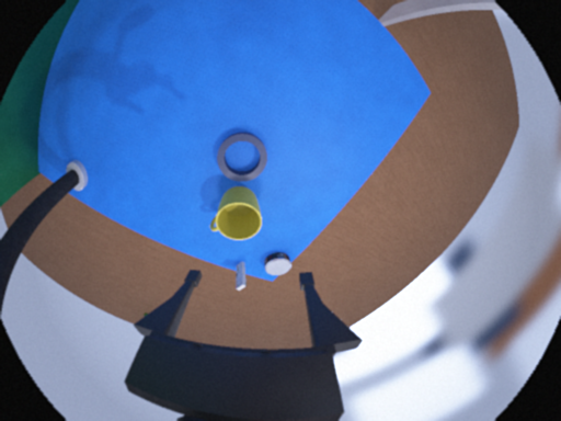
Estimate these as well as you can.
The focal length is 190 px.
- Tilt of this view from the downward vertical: 35°
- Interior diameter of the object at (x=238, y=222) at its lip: 9 cm
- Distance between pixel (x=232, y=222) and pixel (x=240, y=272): 19 cm
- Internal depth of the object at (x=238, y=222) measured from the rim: 8 cm
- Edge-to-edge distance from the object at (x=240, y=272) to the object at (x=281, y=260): 6 cm
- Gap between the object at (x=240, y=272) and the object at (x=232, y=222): 17 cm
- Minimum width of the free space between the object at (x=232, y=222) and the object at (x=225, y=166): 2 cm
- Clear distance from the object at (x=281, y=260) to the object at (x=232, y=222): 16 cm
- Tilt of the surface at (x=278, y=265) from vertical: 89°
